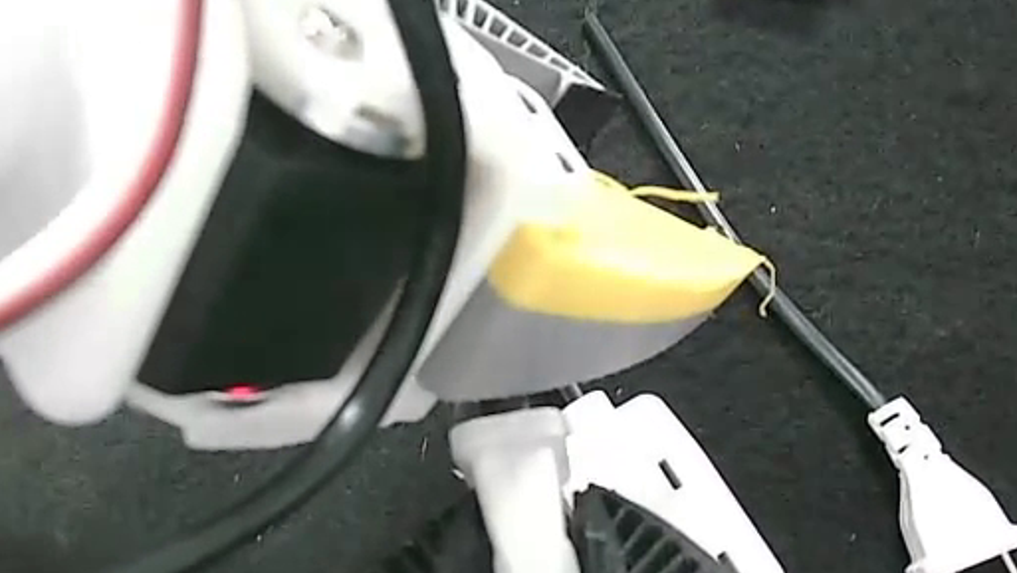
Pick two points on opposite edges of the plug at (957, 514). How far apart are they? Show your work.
Actual size ≈ 2.1 cm
Edge pixels: (911, 558), (986, 488)
Size in pixels = √((986 − 911)² + (558 − 488)²) = 103 px
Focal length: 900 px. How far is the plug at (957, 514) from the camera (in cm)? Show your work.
Depth = focal length × actual size ÷ size in pixels = 900 × 2.1 ÷ 103 = 18.3 cm
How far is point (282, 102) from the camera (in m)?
0.076
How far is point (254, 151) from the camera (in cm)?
7.4
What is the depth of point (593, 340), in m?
0.111
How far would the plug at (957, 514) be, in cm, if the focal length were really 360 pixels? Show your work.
Depth = focal length × actual size ÷ size in pixels = 360 × 2.1 ÷ 103 = 7.3 cm
